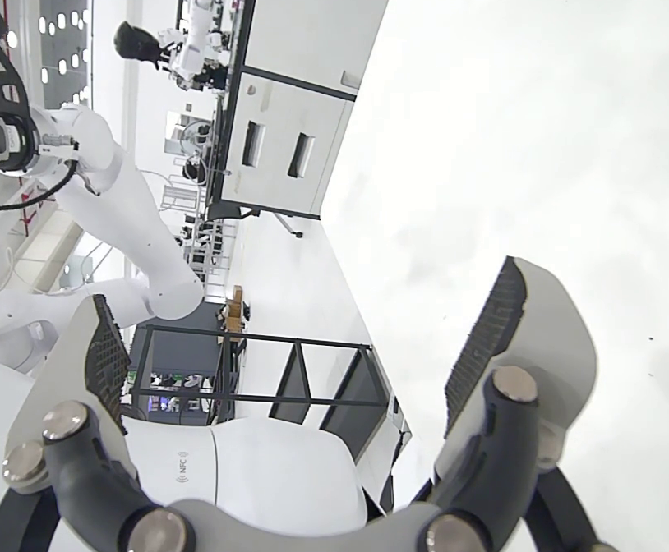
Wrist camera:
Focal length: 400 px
Check whether the distance from the camera to the spot at pixel (349,193) exceeds 0.3 m.
yep
How much deeper does the spot at pixel (425,73) sit in the image than the spot at pixel (109,338) (metres)?
0.429
Hey, which is nearer the camera, the spot at pixel (352,92) or the spot at pixel (126,545)?
spot at pixel (126,545)
Estimate how far from the lens the spot at pixel (80,151) is. Report lengths in metres.
0.440
